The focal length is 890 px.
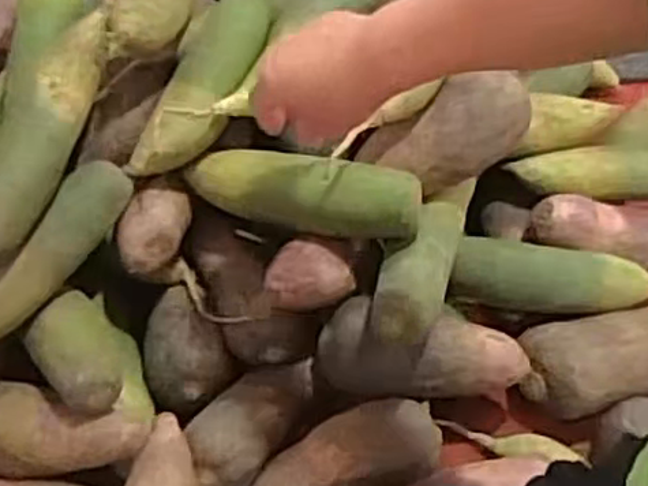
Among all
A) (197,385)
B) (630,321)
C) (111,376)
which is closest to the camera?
(111,376)

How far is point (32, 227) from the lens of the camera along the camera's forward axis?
0.637m

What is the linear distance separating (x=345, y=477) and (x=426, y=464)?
0.063 meters

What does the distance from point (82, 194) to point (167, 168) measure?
0.070 m

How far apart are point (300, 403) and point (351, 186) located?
184mm

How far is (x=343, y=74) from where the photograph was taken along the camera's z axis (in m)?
0.497

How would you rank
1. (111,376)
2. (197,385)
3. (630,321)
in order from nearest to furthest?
(111,376), (197,385), (630,321)

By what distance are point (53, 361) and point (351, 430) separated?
0.235 m

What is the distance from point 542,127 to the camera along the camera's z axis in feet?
2.684

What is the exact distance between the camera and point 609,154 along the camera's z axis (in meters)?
0.838

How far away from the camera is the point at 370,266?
0.724 metres

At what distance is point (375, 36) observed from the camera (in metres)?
0.483

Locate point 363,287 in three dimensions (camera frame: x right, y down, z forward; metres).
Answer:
(0.031, 0.036, 0.728)

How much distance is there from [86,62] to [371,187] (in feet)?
0.795

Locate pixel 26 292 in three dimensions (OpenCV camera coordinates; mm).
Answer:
(-226, 38, 657)

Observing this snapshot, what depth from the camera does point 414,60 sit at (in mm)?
464

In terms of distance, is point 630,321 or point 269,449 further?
point 630,321

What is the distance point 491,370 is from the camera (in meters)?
0.724

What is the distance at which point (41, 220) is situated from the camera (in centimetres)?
64.6

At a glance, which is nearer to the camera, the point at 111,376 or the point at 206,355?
the point at 111,376

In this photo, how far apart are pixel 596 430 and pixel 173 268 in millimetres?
382

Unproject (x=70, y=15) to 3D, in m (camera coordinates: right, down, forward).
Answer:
(-0.212, -0.190, 0.722)
